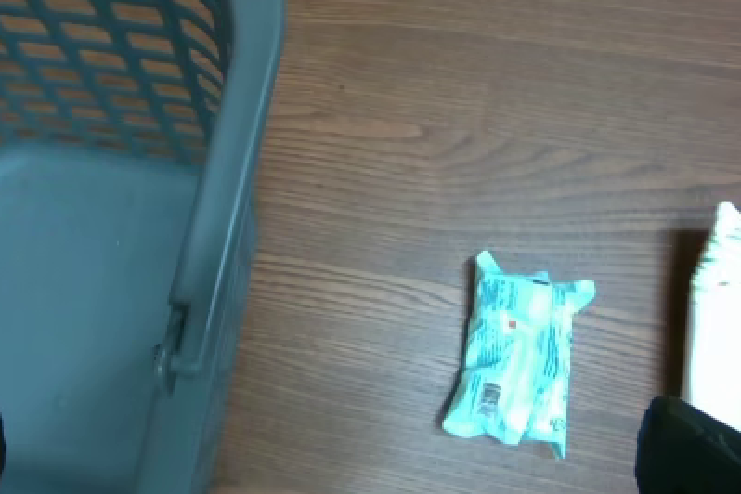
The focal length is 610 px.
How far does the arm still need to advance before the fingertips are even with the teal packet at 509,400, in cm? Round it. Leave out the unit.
23
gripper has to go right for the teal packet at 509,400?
yes
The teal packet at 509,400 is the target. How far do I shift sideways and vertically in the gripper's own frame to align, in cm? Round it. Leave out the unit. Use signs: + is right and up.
[13, -21]
